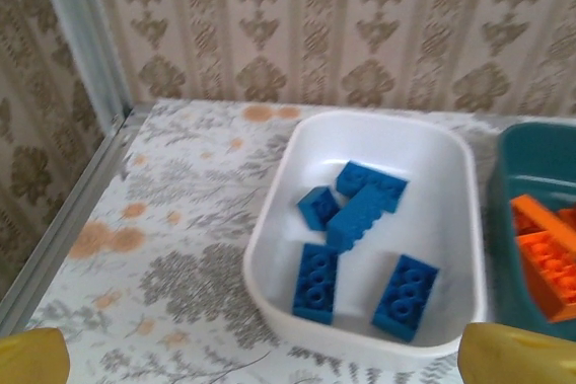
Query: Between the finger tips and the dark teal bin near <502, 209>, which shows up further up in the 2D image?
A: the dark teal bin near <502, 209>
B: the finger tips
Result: A: the dark teal bin near <502, 209>
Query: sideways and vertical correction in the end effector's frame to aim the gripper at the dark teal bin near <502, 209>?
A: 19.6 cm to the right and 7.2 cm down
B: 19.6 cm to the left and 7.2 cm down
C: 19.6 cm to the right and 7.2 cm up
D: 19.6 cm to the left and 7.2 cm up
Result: A: 19.6 cm to the right and 7.2 cm down
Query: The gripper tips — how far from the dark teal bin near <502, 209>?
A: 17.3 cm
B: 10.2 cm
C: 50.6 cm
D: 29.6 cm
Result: D: 29.6 cm
